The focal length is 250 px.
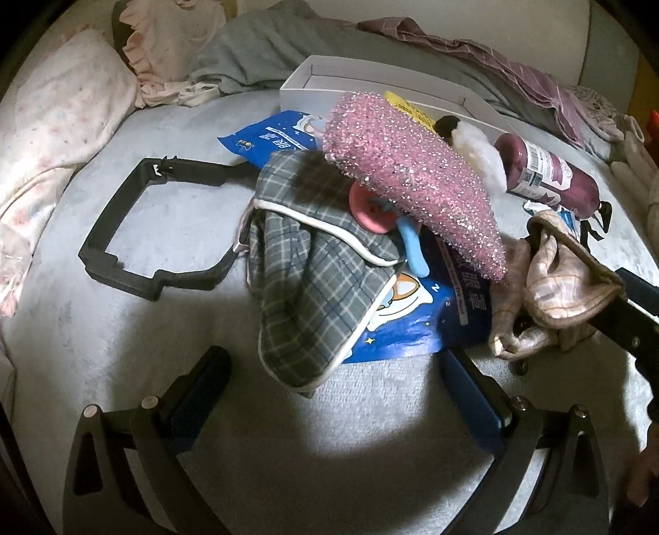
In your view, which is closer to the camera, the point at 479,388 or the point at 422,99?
the point at 479,388

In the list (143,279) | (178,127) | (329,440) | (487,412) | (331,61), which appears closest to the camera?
(487,412)

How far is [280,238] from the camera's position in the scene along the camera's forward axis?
3.60 inches

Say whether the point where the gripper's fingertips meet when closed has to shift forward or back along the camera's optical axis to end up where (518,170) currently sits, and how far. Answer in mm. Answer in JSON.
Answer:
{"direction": "forward", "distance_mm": 31}

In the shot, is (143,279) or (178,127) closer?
(143,279)

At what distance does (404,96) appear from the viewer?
0.294 m

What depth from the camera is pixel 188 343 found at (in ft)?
0.341

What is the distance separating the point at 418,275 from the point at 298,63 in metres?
0.407

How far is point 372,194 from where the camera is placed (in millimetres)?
95

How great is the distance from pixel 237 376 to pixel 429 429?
0.280ft

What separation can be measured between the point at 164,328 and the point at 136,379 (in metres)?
0.032

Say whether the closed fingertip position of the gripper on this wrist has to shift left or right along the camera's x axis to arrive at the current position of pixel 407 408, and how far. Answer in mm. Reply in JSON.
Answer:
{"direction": "right", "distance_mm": 31}

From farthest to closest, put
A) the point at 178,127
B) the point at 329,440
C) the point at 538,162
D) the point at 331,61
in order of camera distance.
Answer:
the point at 331,61, the point at 178,127, the point at 538,162, the point at 329,440

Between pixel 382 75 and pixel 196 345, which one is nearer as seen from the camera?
pixel 196 345

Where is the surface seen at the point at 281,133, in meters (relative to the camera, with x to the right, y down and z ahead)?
(-0.040, -0.105, 0.162)

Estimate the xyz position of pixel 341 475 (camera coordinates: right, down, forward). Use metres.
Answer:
(0.003, 0.078, 0.076)

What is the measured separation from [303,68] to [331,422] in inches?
14.85

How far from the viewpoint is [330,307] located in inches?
3.33

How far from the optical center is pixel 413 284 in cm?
12.2

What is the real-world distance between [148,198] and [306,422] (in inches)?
8.06

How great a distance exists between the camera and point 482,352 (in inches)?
4.13

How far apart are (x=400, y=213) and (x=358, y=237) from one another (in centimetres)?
1.9

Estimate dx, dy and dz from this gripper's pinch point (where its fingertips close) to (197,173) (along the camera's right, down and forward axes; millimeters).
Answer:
(-106, -114, 33)

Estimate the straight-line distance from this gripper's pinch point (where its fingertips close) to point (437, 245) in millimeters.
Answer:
79

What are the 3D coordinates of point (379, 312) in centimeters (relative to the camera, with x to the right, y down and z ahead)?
(2.1, 1.7, 11.6)

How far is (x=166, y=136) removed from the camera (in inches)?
9.40

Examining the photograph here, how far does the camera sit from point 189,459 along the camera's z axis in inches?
2.90
